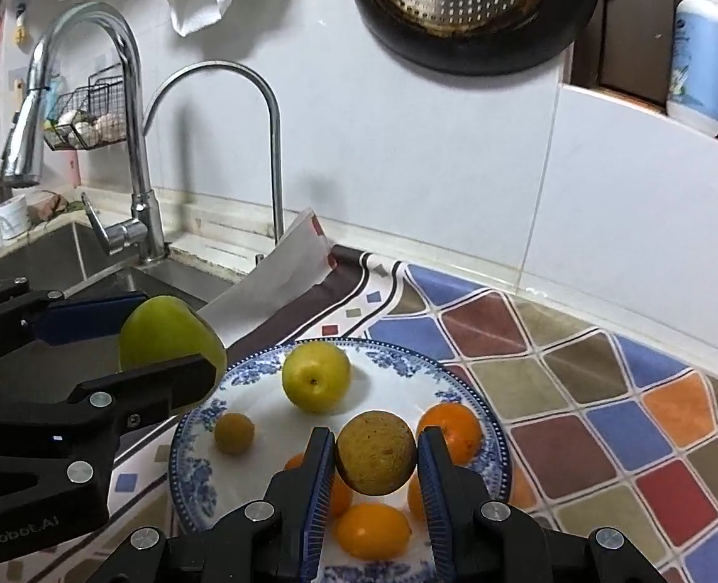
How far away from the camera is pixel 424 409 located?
0.265 metres

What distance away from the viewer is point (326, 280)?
0.427m

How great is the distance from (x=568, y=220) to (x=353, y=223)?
0.232 metres

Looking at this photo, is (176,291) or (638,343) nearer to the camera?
(638,343)

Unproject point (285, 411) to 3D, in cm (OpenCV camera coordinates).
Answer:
(-5.3, 8.3, 26.0)

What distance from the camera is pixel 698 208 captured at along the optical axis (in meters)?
0.232

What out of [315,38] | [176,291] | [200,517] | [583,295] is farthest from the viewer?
[176,291]

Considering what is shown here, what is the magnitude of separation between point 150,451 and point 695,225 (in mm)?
467

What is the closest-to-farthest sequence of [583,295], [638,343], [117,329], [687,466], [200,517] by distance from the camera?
1. [117,329]
2. [200,517]
3. [687,466]
4. [638,343]
5. [583,295]

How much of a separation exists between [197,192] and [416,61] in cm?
39.6

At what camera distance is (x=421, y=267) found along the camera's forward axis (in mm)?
385

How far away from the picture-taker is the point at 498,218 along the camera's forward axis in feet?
1.136

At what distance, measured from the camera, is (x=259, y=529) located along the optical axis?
63 mm

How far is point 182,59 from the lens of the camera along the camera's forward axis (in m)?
0.467

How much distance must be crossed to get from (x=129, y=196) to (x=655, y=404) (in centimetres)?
89.2

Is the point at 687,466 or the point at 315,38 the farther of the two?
the point at 315,38

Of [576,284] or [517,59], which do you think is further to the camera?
[576,284]

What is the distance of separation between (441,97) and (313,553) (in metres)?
0.360

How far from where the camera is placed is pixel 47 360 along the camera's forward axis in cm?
32.3

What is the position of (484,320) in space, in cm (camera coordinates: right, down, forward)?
(11.9, 2.7, 35.5)

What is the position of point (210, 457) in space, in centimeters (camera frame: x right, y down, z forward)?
(-9.5, 10.2, 21.5)

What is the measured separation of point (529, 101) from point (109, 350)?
474mm

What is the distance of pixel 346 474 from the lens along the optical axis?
0.106 m
